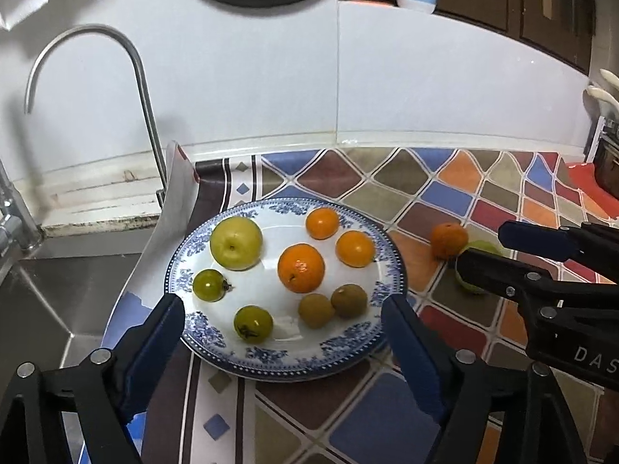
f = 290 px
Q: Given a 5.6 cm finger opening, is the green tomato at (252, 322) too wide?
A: no
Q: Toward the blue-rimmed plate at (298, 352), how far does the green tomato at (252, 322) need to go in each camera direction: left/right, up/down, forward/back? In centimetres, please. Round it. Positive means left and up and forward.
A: [-3, -2, -1]
